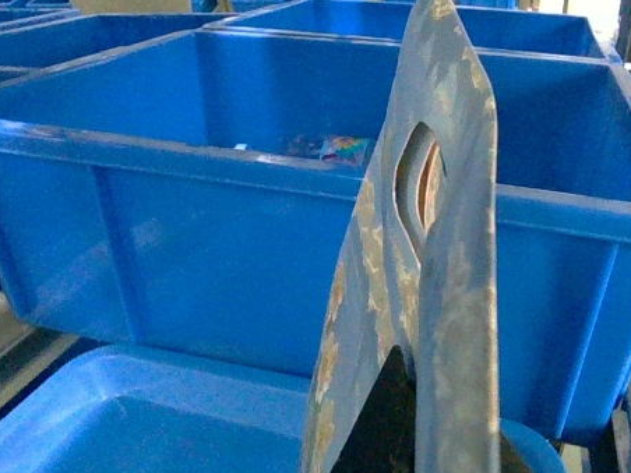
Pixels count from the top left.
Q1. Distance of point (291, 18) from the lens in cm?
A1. 85.4

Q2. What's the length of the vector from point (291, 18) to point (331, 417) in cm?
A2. 80.8

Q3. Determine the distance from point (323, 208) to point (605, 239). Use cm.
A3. 13.8

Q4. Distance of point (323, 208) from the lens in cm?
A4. 29.5

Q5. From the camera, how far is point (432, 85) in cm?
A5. 10.2

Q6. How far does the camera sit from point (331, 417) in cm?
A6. 14.1

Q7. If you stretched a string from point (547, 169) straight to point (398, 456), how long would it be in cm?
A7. 57.2

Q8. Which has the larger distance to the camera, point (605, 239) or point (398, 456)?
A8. point (605, 239)

